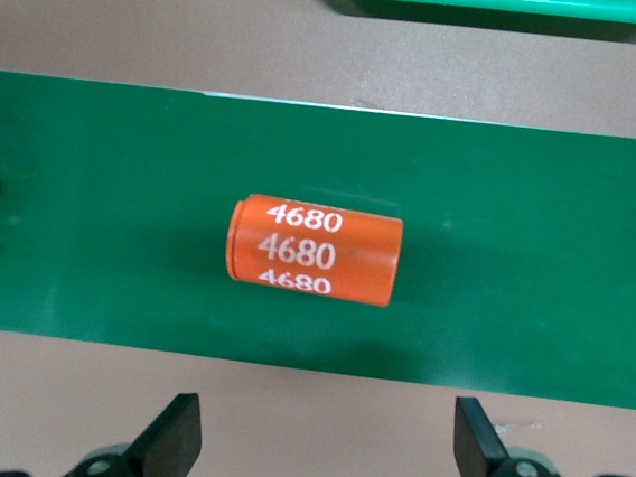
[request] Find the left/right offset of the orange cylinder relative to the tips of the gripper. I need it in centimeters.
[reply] left by 0.8cm
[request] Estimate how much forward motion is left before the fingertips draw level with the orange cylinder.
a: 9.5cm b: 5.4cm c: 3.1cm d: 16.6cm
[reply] c
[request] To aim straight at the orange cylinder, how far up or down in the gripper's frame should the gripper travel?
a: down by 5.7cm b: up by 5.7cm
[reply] b
